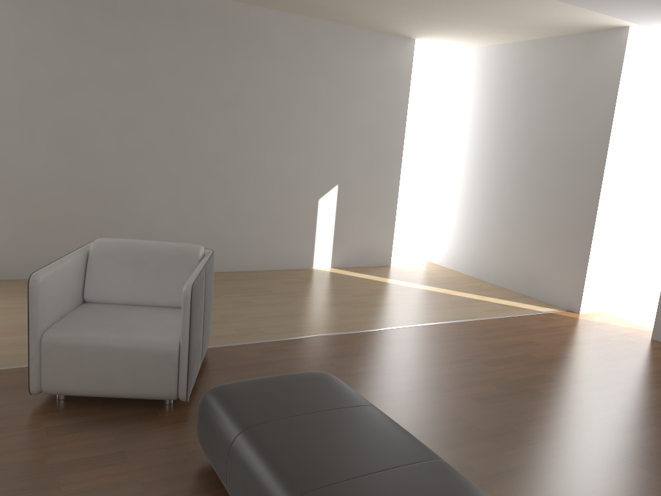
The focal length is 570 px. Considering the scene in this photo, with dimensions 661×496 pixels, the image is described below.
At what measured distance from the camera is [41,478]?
224cm

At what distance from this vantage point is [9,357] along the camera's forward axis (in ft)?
10.9

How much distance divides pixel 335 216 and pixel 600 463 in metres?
4.05

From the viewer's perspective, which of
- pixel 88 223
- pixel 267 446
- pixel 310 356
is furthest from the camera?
pixel 88 223

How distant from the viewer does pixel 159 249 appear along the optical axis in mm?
3343

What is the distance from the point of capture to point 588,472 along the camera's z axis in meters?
2.64

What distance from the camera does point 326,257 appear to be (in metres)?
6.38

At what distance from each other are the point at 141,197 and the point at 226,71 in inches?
56.5

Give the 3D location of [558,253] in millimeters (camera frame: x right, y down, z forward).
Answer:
(2235, 54, 5606)

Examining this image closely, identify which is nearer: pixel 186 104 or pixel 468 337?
pixel 468 337

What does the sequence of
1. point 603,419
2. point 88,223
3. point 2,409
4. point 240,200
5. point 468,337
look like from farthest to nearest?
point 240,200 → point 88,223 → point 468,337 → point 603,419 → point 2,409

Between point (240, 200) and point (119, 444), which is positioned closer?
point (119, 444)

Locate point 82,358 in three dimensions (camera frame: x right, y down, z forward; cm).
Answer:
(-118, 53, 274)

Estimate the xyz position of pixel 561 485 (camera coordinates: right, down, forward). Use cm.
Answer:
(101, 104, 251)

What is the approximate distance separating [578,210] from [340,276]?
2415 mm

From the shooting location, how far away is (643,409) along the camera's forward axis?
11.1 feet

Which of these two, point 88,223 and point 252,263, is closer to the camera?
point 88,223

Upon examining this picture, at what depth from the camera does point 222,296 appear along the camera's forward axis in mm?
4946

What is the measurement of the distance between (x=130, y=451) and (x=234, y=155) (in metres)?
3.62

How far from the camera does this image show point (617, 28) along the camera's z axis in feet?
16.5

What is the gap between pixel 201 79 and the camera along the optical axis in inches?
209

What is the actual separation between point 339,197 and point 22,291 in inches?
127

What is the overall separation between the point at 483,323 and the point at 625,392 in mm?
1363
